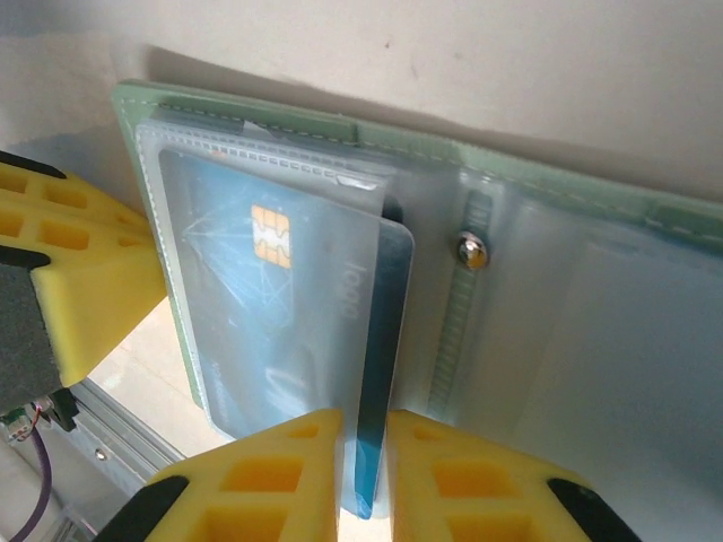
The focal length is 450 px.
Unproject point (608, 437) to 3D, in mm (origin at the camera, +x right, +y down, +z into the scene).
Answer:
(43, 29, 76)

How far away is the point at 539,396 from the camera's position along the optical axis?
7.9 cm

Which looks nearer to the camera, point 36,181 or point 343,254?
point 343,254

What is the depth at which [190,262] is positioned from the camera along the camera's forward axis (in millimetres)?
99

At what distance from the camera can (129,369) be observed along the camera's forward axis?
200 mm

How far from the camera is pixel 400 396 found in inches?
3.86

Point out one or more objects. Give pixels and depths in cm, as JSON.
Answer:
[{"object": "teal card", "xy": [390, 340], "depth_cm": 8.0}]

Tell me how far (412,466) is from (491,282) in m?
0.031

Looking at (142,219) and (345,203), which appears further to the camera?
(142,219)

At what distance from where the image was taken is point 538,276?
0.223 feet

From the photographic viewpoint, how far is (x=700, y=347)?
6.0 centimetres

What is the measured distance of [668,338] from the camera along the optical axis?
0.062 m

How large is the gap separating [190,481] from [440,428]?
0.140 ft

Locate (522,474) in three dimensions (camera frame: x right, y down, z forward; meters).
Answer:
(0.024, 0.030, 0.065)

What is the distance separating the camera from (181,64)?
3.61 inches

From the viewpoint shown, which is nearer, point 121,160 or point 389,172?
point 389,172

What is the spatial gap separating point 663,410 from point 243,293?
0.257 ft

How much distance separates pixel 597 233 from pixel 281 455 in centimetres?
5.8
